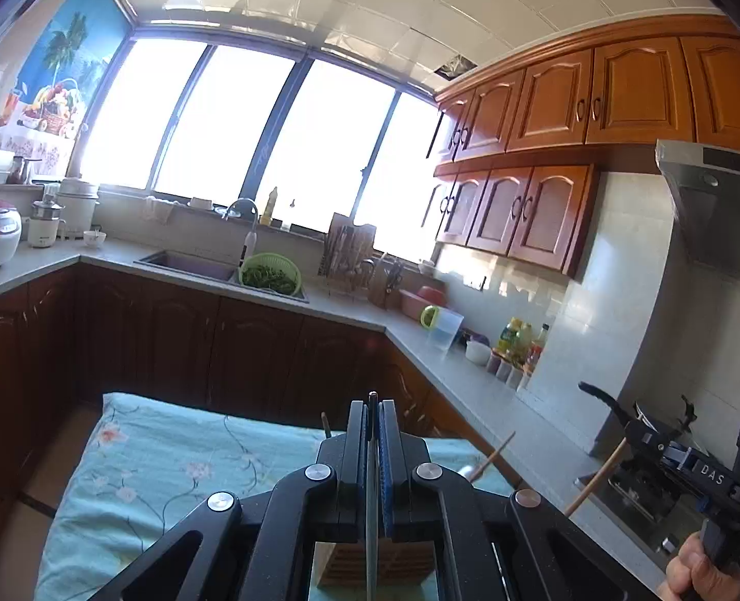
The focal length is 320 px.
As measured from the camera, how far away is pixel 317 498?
70 mm

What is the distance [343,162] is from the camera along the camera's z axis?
174.3cm

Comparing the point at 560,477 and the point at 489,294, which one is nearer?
the point at 560,477

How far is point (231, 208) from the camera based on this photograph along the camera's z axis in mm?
1505

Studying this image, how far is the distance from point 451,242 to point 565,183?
2.444 ft

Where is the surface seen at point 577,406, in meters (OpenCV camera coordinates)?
(0.639, 0.313, 0.821)

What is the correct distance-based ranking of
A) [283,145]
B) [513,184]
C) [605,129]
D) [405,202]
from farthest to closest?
[405,202] > [283,145] > [513,184] > [605,129]

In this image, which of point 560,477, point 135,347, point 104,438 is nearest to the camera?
point 104,438

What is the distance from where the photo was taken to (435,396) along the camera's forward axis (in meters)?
0.936

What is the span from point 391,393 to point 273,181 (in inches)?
48.72

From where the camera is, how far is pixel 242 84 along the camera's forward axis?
138.3 cm

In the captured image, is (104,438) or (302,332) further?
(302,332)

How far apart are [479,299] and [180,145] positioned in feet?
5.914

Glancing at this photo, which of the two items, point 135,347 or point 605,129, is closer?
point 605,129

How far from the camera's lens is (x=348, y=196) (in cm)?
181.8

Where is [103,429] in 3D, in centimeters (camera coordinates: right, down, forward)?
(-36.9, 16.7, 31.1)

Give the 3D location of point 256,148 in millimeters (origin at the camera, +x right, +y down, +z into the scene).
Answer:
(-596, -817, 1531)

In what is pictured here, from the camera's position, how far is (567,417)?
82.5cm

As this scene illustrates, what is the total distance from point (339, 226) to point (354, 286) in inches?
13.67

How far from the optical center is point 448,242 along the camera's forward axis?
5.552ft

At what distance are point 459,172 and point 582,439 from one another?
4.662ft

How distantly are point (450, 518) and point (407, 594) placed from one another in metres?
0.345

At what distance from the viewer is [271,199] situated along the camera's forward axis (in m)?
1.572
